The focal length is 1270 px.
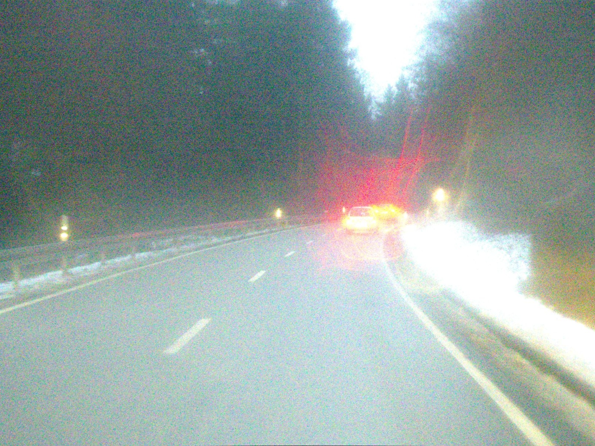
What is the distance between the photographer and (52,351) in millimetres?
13586

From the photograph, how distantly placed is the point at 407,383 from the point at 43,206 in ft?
105

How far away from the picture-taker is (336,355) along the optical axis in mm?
13438

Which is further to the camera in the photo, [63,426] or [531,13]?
[531,13]

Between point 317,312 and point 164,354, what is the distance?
5.38 meters

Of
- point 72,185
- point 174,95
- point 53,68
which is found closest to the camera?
point 53,68

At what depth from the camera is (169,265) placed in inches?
1268

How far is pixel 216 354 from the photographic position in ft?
44.2

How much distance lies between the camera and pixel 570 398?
10.3 m

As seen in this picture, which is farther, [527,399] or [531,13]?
[531,13]

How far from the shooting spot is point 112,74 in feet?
153

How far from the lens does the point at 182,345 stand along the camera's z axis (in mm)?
14398

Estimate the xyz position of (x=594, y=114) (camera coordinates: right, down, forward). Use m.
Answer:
(7.95, -2.89, 34.03)

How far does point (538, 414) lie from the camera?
31.0 feet

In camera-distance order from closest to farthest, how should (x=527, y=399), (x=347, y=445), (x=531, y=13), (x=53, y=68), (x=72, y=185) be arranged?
(x=347, y=445), (x=527, y=399), (x=531, y=13), (x=53, y=68), (x=72, y=185)

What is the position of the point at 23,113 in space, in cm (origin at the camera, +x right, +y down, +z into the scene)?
(-881, -348, 4097)

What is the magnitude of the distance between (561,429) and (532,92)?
36.1 meters

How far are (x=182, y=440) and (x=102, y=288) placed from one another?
1591 cm

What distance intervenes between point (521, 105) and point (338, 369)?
106 feet

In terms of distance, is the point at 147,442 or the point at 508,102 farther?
the point at 508,102

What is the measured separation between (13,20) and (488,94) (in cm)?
1615

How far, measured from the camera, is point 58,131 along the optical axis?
4482 cm

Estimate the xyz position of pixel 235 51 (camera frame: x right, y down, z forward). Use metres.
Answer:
(-3.81, -10.48, 78.19)
